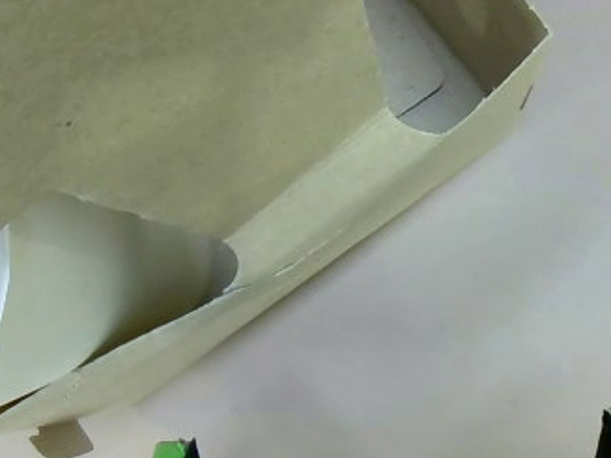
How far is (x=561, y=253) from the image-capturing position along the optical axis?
22.7cm

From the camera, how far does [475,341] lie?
23.0 centimetres

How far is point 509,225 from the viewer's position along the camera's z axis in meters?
0.232

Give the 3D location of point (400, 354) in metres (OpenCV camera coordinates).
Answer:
(0.033, 0.044, 0.235)

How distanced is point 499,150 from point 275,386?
0.388 feet

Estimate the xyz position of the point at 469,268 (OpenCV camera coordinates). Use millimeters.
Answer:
(58, 14, 233)

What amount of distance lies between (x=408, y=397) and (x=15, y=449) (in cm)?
16.9

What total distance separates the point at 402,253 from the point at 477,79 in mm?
70

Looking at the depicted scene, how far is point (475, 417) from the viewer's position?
0.742 feet

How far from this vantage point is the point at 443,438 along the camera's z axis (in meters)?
0.228

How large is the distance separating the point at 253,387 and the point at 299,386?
0.70 inches

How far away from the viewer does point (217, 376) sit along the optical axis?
9.78 inches

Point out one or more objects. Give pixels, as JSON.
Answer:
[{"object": "carrier", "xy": [327, 217]}]

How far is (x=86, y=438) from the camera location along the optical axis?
0.257 meters

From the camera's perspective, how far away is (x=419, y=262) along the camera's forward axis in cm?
23.8
